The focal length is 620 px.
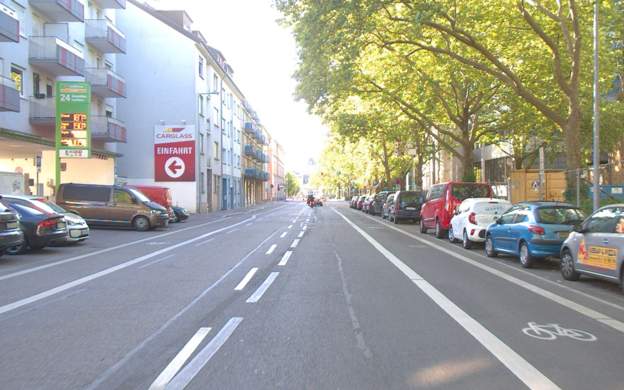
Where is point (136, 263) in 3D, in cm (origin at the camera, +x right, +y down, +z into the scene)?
(-387, 144, 1376)

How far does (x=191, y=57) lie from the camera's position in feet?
153

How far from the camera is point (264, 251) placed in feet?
50.7

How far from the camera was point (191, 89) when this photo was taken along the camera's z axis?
1828 inches

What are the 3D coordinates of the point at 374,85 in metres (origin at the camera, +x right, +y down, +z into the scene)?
(4.05, -6.80, 40.17)

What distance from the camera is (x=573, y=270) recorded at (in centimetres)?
1172

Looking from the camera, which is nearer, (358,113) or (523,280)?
(523,280)

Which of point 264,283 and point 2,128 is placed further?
point 2,128

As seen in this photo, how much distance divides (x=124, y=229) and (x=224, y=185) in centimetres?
3727

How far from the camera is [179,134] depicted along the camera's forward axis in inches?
1829

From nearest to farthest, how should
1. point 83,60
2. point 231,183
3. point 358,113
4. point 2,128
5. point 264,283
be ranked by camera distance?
1. point 264,283
2. point 2,128
3. point 83,60
4. point 358,113
5. point 231,183

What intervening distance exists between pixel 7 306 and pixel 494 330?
661 cm

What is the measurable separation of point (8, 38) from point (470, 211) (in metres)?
22.5

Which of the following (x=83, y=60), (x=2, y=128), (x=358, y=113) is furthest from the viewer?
(x=358, y=113)

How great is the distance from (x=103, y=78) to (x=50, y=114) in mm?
8157

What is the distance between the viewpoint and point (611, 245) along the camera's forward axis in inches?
400

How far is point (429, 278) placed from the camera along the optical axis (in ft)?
36.2

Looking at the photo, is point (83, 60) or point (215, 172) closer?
point (83, 60)

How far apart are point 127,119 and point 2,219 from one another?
3310cm

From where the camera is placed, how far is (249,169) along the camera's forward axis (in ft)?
243

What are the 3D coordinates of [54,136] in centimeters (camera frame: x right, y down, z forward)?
(-1318, -285, 3212)

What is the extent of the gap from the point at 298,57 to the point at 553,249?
15658mm

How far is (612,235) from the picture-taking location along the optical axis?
10090mm
